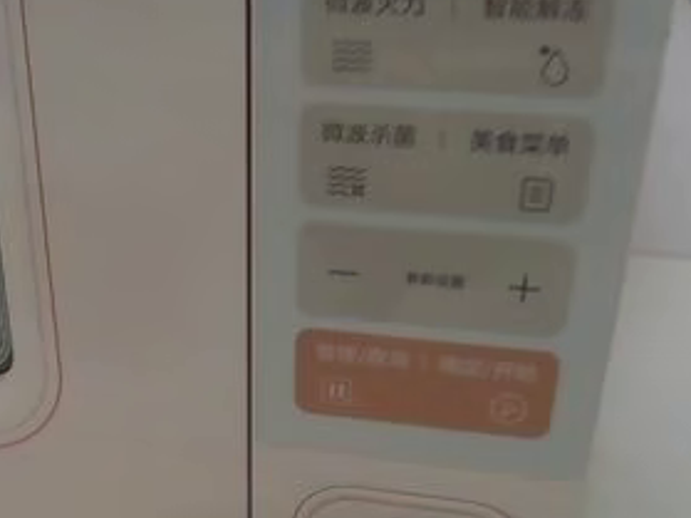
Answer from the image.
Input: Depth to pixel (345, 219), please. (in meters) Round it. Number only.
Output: 0.21
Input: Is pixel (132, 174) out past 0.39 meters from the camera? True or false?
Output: false
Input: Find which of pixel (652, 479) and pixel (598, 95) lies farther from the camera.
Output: pixel (652, 479)
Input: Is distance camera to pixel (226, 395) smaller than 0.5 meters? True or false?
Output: true
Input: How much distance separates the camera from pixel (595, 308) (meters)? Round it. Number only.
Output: 0.21
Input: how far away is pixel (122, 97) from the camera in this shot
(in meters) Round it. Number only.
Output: 0.20
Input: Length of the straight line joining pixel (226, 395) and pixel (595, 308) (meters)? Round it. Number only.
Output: 0.09
